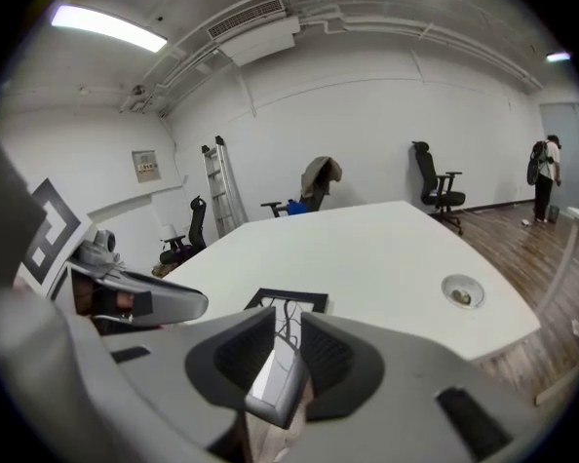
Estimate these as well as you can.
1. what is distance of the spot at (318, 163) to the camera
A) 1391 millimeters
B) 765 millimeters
A
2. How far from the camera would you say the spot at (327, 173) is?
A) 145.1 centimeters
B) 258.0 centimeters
A
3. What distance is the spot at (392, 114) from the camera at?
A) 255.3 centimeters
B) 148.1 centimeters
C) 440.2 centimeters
B
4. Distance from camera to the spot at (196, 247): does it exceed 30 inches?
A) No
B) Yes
B
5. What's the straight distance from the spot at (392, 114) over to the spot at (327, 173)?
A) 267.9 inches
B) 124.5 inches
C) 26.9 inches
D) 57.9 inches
D
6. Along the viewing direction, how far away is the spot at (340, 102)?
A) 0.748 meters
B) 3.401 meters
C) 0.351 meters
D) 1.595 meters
D
